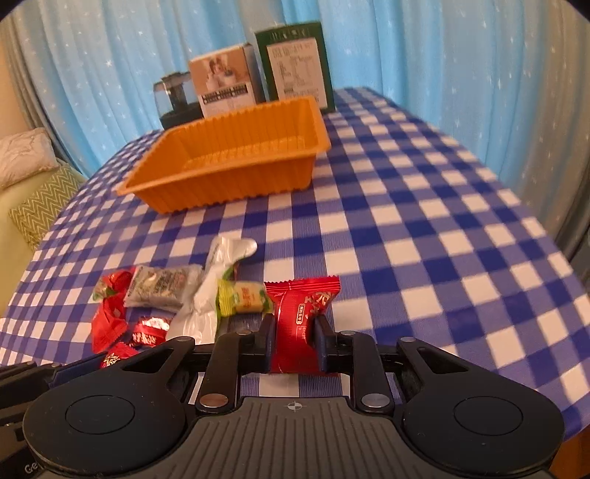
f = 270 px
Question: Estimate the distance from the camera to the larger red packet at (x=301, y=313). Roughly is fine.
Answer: 140 mm

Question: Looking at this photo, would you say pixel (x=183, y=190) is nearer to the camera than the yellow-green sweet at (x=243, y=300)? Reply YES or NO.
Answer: NO

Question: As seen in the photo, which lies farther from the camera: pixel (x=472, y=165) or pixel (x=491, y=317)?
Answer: Pixel (x=472, y=165)

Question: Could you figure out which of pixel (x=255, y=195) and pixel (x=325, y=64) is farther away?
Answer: Pixel (x=325, y=64)

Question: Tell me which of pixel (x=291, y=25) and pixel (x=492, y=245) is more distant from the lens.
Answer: Pixel (x=291, y=25)

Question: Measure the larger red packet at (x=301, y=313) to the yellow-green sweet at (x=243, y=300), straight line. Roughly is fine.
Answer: 77 mm

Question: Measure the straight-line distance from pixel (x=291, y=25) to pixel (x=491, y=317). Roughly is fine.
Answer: 542 mm

